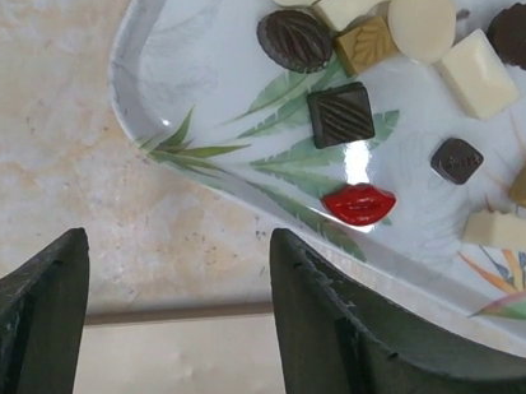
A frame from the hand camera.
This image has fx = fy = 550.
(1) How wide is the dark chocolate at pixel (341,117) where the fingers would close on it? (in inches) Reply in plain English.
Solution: Something like 1.0 inches.
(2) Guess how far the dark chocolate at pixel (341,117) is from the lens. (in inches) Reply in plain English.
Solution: 9.7 inches or so.
